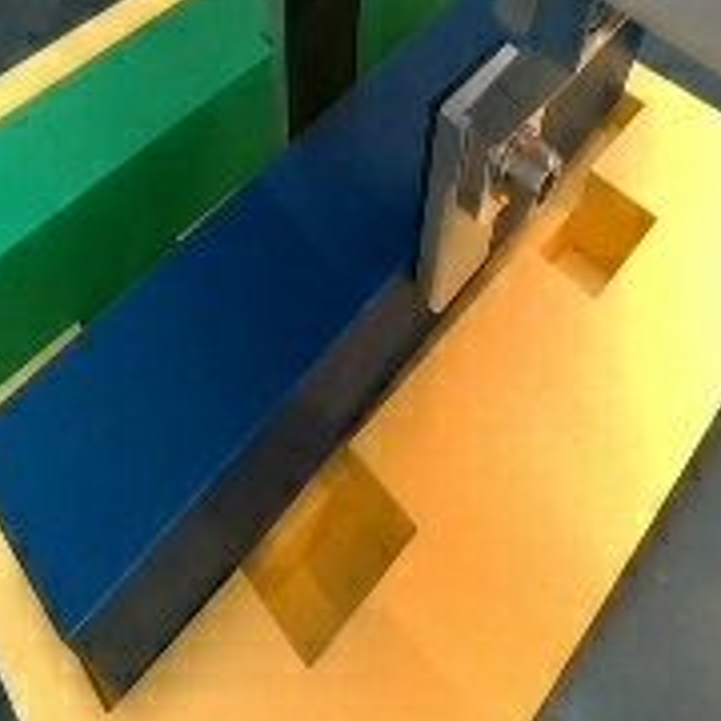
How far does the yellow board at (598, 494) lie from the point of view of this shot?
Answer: 5.7 inches.
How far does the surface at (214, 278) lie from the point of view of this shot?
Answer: 4.8 inches.
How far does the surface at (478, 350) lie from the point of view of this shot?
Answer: 6.4 inches.
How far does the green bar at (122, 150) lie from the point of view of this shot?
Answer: 6.2 inches.
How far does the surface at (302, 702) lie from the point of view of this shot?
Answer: 4.9 inches.
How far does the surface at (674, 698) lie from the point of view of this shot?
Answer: 6.9 inches.
